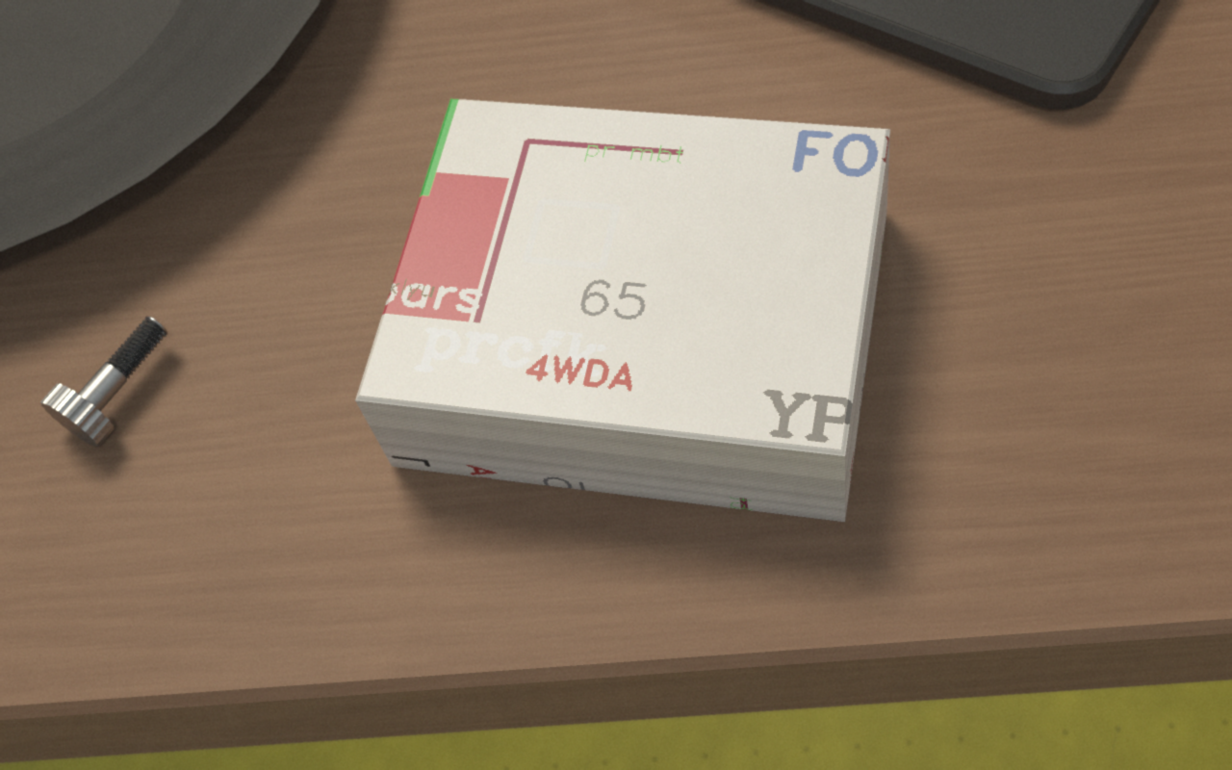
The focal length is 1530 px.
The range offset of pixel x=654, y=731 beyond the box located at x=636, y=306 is 0.633 m.
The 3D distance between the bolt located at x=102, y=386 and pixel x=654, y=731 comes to 0.651 m.
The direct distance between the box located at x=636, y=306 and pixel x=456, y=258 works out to 0.037 m.
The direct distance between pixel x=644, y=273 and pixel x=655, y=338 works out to 0.015 m.
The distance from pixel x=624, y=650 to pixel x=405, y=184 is 0.122 m.
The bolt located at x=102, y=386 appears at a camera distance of 0.313 m.
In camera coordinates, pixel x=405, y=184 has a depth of 0.342 m.
